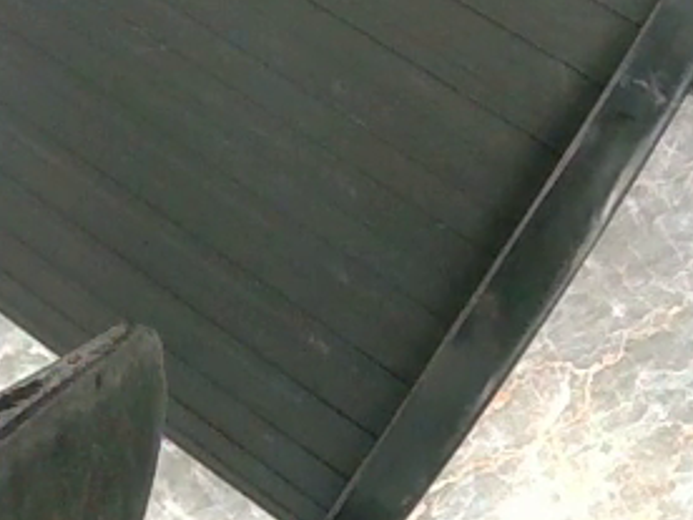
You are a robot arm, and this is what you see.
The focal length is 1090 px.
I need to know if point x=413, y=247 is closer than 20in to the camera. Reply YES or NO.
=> YES
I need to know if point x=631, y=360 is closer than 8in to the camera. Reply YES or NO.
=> NO
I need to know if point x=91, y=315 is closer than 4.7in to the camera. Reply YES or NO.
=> NO
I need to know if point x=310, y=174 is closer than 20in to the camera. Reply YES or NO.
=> YES
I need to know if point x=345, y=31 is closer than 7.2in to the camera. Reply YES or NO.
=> NO
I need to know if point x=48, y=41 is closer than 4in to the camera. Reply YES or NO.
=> NO
